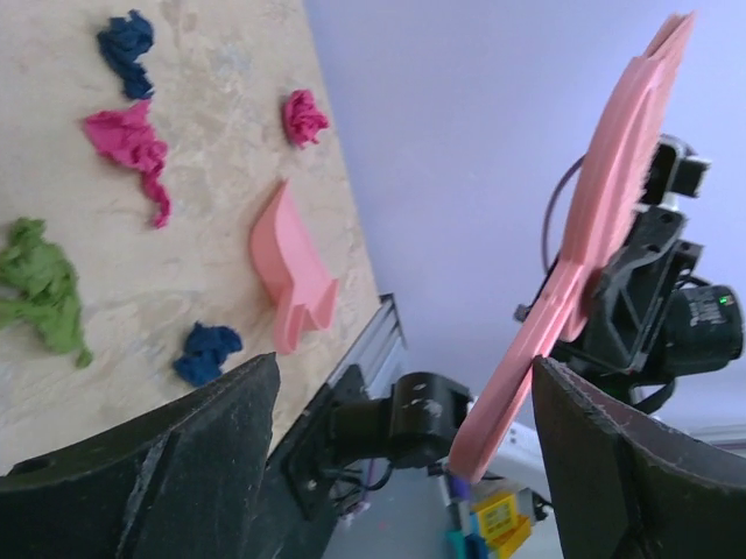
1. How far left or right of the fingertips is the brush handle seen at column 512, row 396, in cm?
right by 3.3 cm
